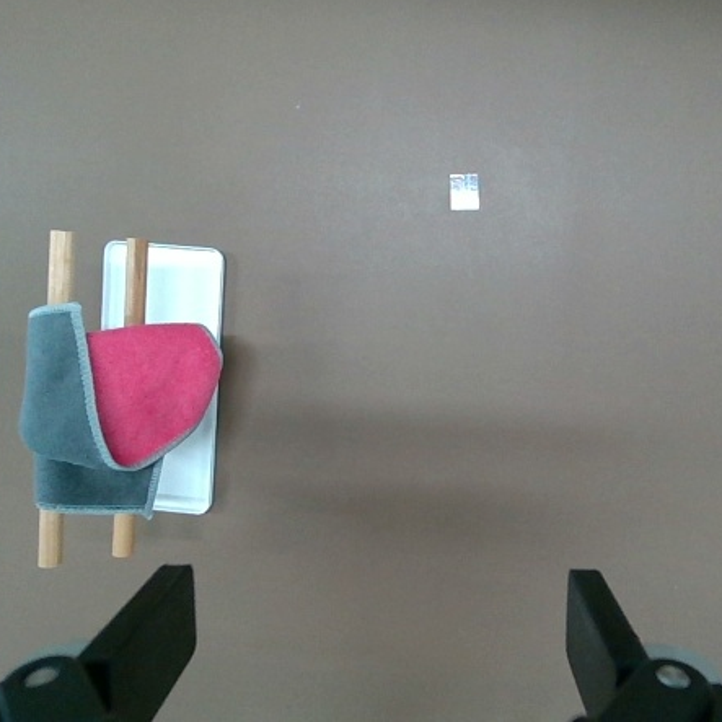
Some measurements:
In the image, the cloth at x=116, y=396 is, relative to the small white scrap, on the left.
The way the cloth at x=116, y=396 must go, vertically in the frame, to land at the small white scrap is up.
